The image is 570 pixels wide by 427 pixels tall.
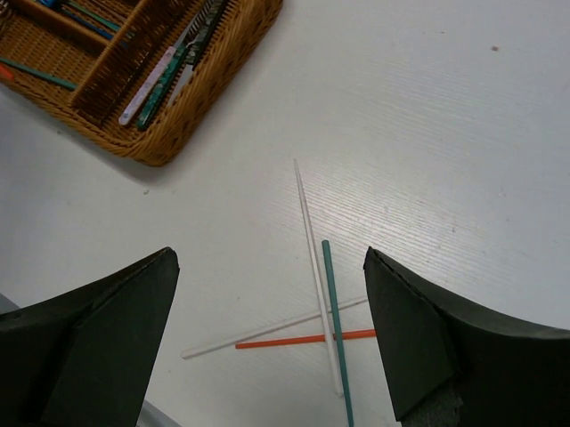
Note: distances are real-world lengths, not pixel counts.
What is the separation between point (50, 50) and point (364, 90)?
1.449 ft

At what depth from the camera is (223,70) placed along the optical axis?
38.7 cm

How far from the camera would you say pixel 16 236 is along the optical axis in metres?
0.436

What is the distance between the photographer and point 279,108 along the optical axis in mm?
394

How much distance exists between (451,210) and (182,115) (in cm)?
28.5

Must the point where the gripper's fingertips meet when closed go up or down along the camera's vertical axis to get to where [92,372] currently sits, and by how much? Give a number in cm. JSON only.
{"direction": "down", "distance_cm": 2.1}

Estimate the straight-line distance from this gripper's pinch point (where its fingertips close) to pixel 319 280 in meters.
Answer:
0.195

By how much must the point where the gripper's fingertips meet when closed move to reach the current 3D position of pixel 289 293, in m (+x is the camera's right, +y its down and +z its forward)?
(0.011, 0.057, 0.194)

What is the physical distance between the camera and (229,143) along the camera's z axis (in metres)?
0.398

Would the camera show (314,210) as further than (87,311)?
Yes

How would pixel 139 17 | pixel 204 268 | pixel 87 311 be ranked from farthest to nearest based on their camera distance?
pixel 139 17 → pixel 204 268 → pixel 87 311

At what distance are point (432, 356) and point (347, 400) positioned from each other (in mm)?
261

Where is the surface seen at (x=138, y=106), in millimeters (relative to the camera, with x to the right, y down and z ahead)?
(-177, -136, 418)

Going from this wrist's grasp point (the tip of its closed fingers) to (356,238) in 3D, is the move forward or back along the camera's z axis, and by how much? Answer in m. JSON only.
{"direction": "forward", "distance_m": 0.192}

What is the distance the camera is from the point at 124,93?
0.436 metres

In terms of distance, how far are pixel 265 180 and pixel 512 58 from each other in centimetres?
28.0

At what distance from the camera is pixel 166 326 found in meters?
0.364

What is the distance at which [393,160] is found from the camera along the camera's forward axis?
35.2 centimetres

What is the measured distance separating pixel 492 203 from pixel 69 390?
1.140 ft

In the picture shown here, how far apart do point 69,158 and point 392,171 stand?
15.65 inches

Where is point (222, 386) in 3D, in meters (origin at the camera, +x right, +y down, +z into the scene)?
(-0.061, 0.163, 0.337)

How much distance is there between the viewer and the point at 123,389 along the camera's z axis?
0.101 meters

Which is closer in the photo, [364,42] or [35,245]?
[364,42]

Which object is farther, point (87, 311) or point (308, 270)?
point (308, 270)

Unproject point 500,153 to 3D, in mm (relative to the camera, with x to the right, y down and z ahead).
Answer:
(205, -63, 330)

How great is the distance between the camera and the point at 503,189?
1.057 ft

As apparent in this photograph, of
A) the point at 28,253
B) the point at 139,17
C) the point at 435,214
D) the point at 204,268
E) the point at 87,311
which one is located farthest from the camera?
the point at 28,253
